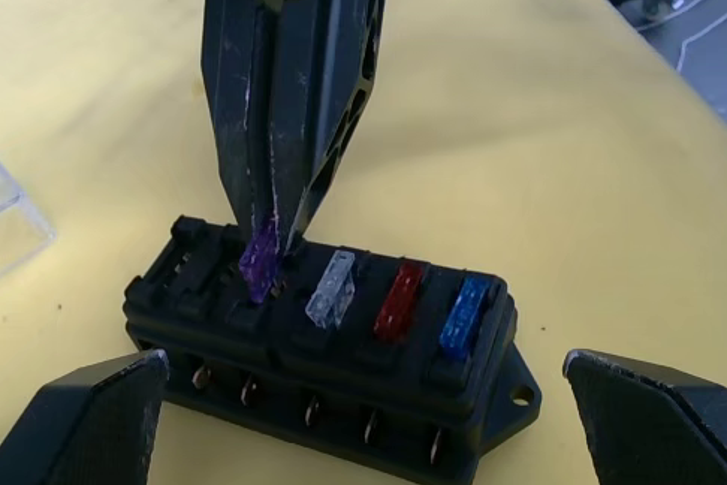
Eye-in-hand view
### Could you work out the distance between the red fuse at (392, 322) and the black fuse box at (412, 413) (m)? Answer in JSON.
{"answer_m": 0.020}

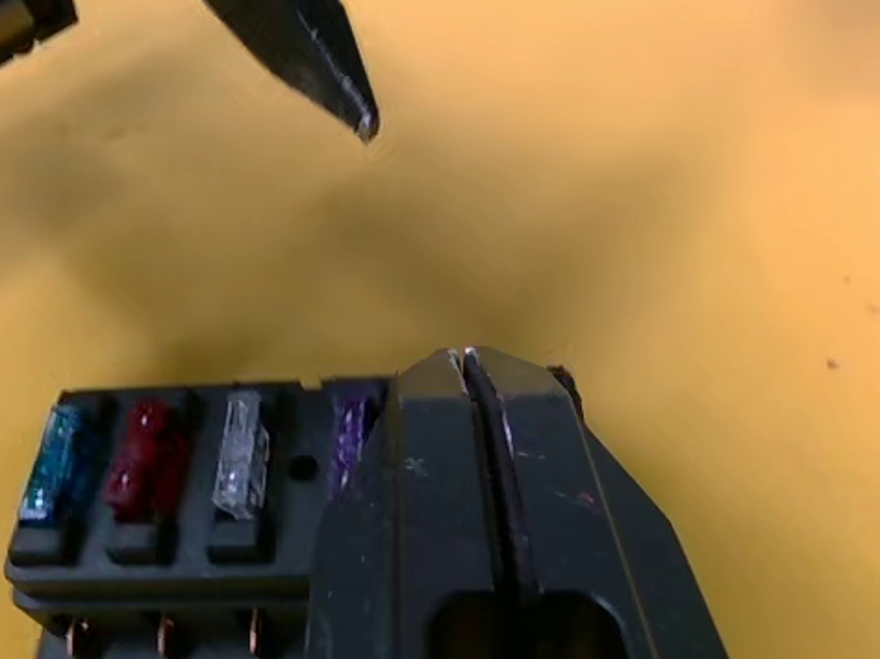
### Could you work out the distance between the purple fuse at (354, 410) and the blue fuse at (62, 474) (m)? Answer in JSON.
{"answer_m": 0.049}

